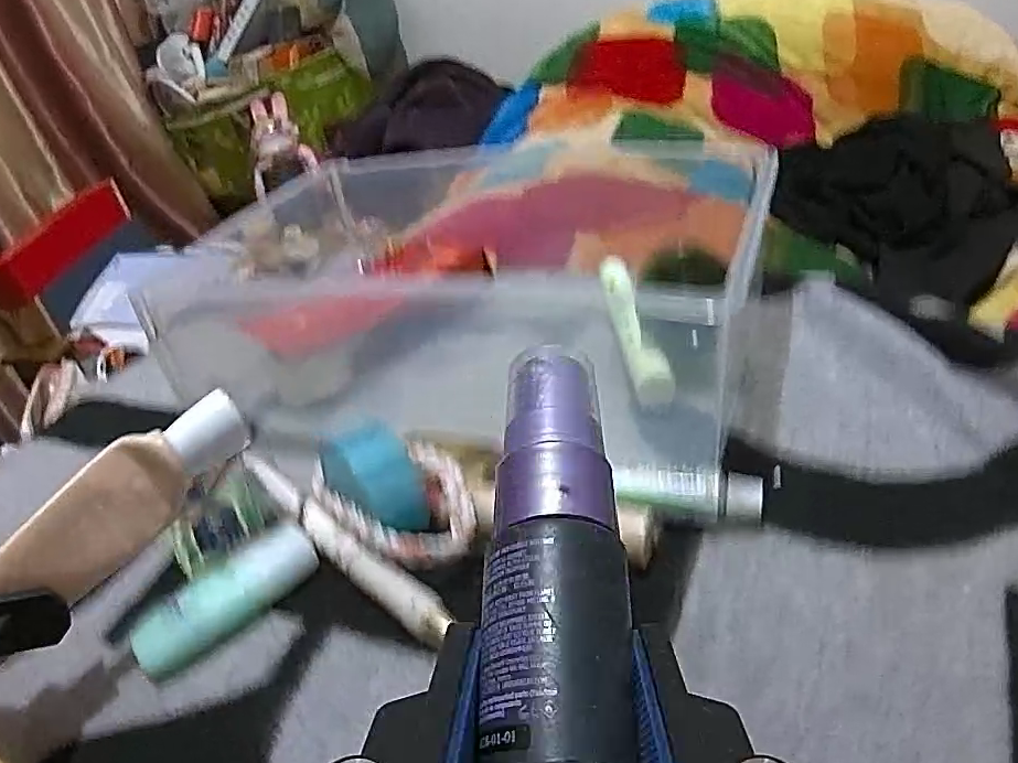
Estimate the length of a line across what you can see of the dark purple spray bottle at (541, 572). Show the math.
True span ≈ 2.4 cm
Opposite edges: (483, 575), (628, 569)
Apparent span = √((628 − 483)² + (575 − 569)²) = 145 px
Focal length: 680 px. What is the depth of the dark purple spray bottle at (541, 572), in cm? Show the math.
Distance from the camera = focal length × true span ÷ apparent span = 680 × 2.4 ÷ 145 = 11.3 cm
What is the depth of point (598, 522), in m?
0.117
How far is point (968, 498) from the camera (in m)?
0.200
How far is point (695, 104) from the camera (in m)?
0.724
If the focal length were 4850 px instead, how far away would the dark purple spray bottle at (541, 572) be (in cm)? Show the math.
Distance from the camera = focal length × true span ÷ apparent span = 4850 × 2.4 ÷ 145 = 80.3 cm
